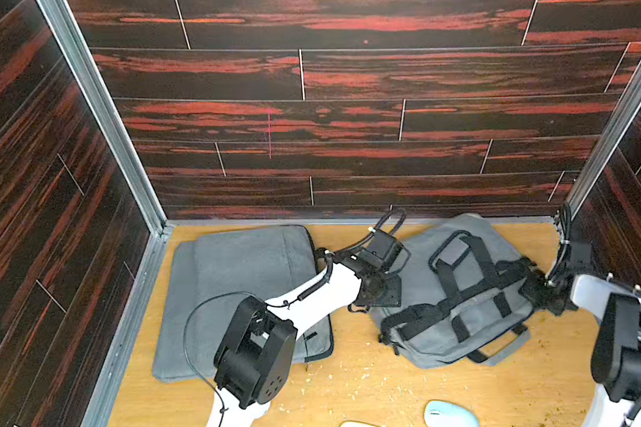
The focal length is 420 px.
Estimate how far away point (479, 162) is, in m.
1.091
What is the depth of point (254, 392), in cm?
56.8
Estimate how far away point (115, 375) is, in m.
0.955
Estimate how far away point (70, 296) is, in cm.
88.2
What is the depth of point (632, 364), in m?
0.535
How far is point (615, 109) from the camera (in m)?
0.979
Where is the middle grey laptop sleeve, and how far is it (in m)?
(250, 259), 1.043 m
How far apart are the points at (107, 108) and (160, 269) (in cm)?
40.0
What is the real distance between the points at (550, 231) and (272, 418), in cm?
90.5
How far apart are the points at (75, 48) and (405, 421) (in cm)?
100.1
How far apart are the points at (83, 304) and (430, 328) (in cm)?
75.8
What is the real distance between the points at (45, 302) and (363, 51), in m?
0.790
